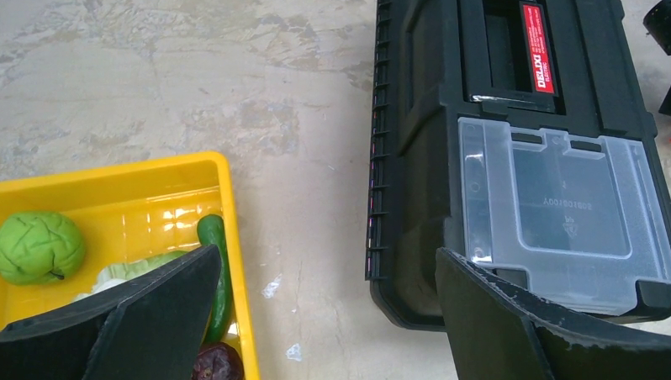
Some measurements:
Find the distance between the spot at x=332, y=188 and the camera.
~442 mm.

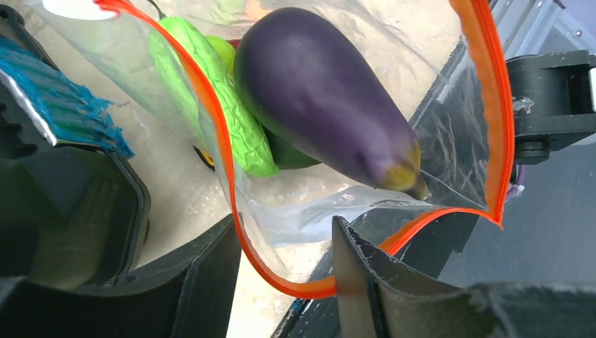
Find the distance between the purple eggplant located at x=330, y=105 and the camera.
~162 mm.

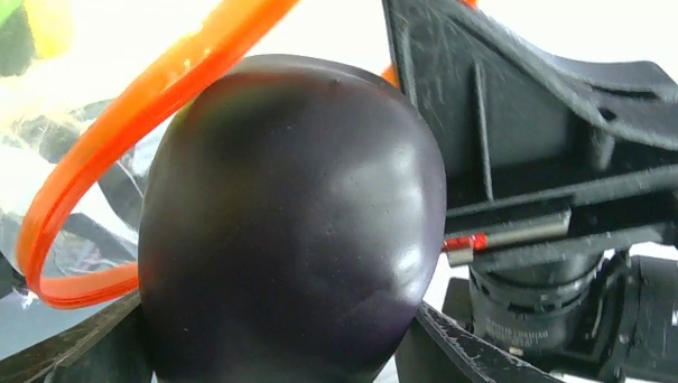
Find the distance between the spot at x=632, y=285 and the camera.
~226 mm.

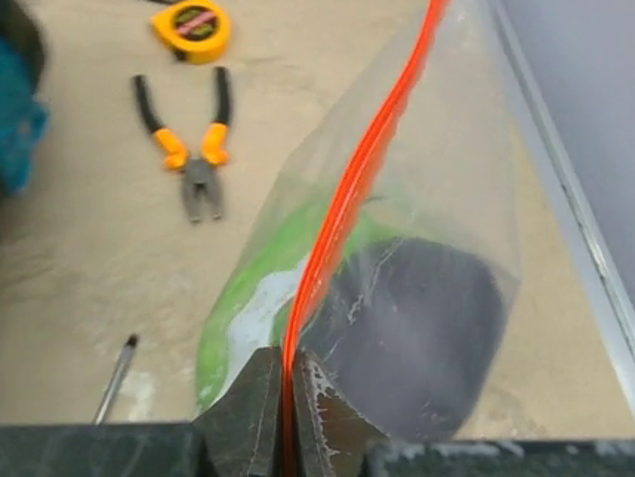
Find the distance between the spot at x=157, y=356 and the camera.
~445 mm.

